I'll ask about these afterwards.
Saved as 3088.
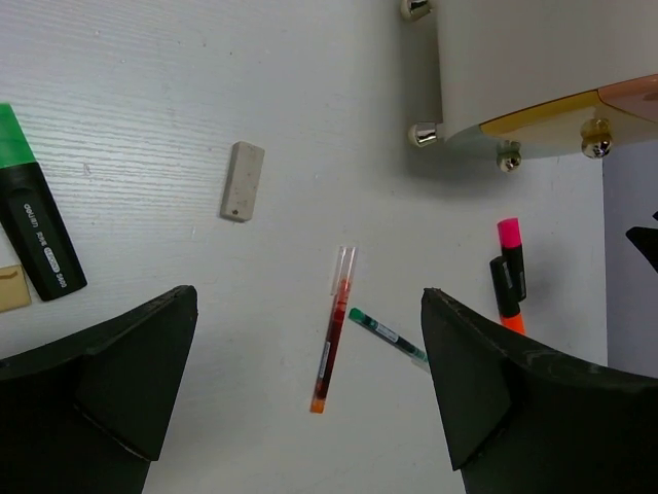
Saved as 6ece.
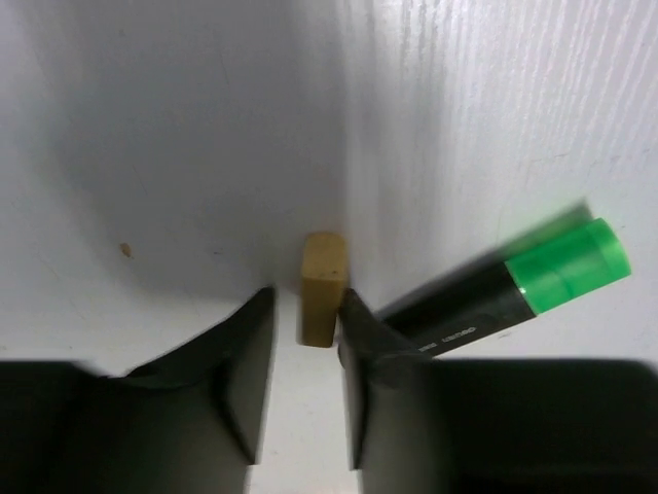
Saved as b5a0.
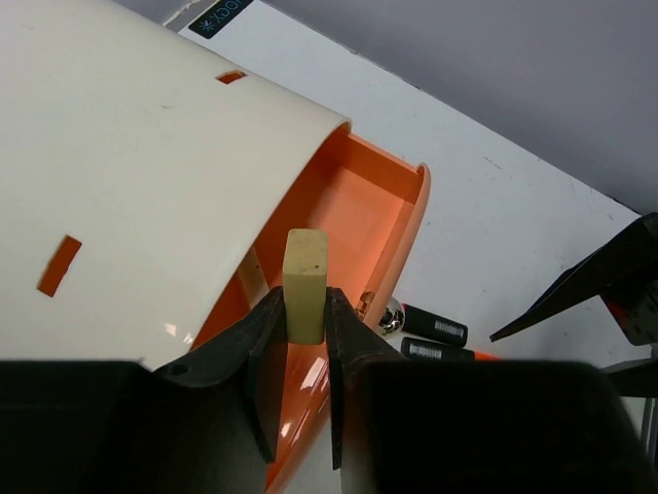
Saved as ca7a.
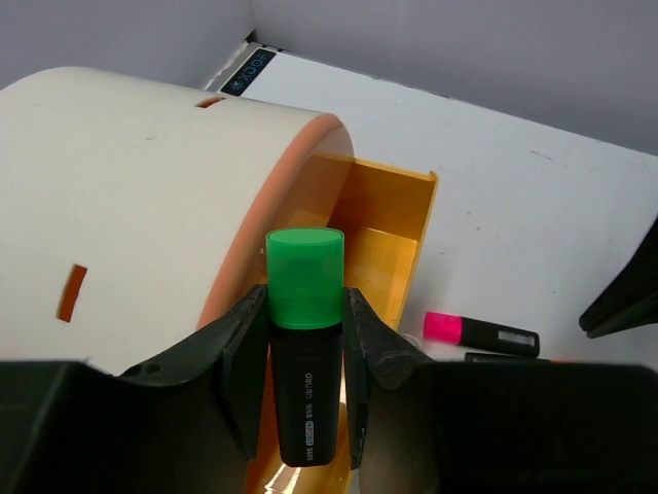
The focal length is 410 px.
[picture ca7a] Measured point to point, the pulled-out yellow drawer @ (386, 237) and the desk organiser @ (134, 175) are 8.1 inches apart.
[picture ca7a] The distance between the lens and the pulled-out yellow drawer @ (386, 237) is 12.8 inches.
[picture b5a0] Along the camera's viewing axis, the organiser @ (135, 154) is 6.0 inches out.
